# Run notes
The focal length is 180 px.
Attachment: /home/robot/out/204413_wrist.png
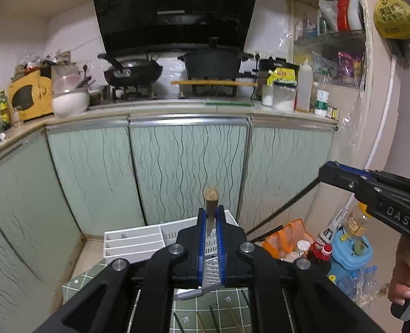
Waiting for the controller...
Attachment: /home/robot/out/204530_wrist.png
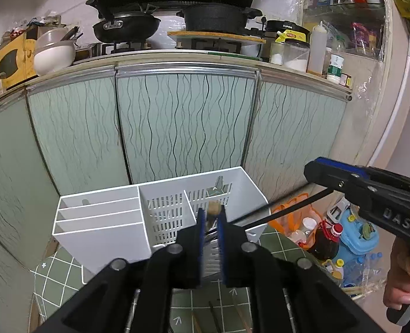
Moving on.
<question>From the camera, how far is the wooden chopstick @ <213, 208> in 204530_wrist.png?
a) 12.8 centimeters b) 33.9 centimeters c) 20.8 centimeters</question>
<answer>a) 12.8 centimeters</answer>
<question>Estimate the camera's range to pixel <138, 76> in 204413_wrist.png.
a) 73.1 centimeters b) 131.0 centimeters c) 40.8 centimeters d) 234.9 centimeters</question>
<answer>a) 73.1 centimeters</answer>
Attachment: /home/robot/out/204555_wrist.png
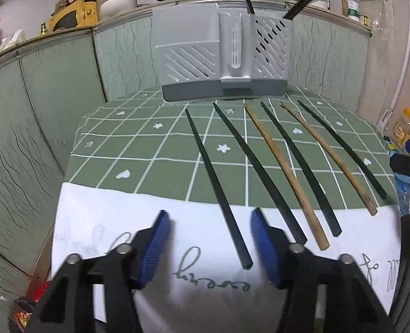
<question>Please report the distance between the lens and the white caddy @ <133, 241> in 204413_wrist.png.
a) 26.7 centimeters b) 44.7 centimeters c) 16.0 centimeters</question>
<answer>a) 26.7 centimeters</answer>
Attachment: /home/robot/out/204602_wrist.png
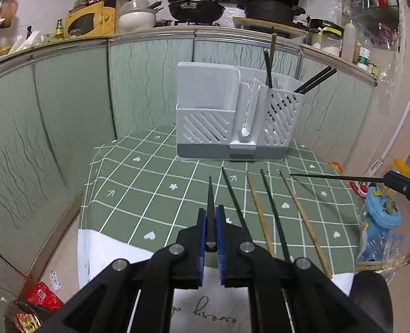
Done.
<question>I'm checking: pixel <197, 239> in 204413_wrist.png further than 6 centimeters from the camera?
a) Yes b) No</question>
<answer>a) Yes</answer>
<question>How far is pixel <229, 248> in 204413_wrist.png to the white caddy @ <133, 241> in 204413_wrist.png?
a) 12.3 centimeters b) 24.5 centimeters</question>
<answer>b) 24.5 centimeters</answer>
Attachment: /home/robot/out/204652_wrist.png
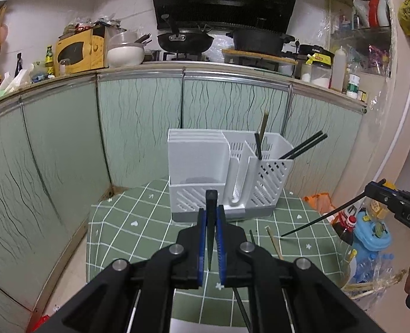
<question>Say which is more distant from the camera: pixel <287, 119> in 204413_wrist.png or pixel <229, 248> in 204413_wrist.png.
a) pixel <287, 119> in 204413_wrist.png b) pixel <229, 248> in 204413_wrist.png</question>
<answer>a) pixel <287, 119> in 204413_wrist.png</answer>
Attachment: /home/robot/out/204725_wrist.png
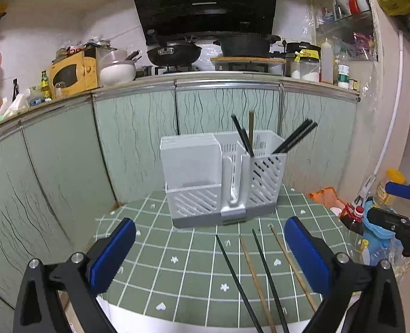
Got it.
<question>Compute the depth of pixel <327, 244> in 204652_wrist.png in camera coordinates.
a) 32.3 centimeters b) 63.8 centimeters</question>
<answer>a) 32.3 centimeters</answer>
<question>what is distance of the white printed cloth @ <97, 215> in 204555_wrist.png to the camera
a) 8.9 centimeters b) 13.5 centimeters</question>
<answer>b) 13.5 centimeters</answer>
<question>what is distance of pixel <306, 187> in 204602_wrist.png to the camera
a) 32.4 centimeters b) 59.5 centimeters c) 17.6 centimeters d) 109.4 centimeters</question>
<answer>a) 32.4 centimeters</answer>
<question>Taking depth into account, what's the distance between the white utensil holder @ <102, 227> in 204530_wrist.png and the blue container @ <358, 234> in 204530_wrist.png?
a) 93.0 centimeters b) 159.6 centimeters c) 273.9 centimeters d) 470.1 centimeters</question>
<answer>a) 93.0 centimeters</answer>
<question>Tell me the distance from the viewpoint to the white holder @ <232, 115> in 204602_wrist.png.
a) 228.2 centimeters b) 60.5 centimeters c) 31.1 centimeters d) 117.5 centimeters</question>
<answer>c) 31.1 centimeters</answer>
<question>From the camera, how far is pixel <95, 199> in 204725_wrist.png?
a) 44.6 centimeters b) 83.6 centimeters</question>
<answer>b) 83.6 centimeters</answer>
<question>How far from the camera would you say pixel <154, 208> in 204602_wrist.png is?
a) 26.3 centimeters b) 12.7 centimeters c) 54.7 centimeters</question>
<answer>a) 26.3 centimeters</answer>
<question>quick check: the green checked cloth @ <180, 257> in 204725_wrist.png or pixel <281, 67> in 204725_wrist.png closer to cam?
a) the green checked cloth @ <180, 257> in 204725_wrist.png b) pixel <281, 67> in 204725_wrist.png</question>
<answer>a) the green checked cloth @ <180, 257> in 204725_wrist.png</answer>
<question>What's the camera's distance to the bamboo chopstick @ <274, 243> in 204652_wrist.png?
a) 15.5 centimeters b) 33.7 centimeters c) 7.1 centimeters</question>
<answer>b) 33.7 centimeters</answer>
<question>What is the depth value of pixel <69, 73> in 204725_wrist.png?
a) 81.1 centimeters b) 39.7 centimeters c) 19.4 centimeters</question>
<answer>a) 81.1 centimeters</answer>
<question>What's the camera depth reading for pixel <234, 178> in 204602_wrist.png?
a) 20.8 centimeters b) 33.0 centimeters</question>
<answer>b) 33.0 centimeters</answer>
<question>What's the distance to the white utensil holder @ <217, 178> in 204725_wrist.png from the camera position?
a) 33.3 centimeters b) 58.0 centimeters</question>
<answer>a) 33.3 centimeters</answer>
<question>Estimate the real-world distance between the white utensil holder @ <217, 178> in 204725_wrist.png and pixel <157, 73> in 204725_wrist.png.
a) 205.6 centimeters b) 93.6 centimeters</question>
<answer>b) 93.6 centimeters</answer>
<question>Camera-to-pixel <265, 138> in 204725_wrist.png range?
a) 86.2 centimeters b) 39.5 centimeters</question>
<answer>b) 39.5 centimeters</answer>
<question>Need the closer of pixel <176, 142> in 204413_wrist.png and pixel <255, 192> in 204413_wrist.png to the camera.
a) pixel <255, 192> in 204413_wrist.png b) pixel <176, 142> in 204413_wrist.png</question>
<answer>b) pixel <176, 142> in 204413_wrist.png</answer>
